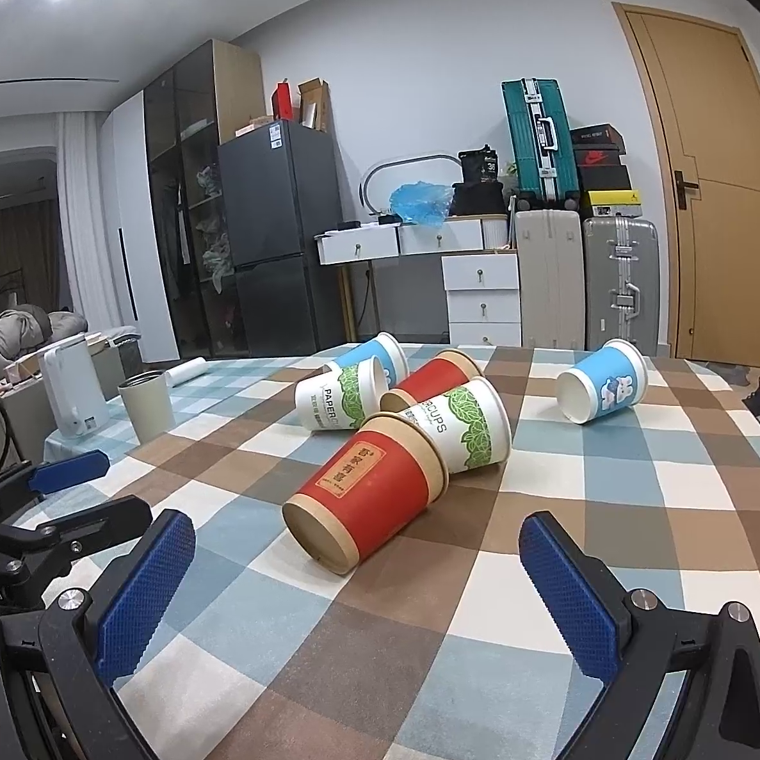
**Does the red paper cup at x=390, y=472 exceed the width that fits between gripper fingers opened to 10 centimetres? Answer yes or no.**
no

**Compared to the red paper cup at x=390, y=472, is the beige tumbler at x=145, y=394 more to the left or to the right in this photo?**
left

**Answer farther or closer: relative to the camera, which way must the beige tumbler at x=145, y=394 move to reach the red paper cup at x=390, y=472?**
closer

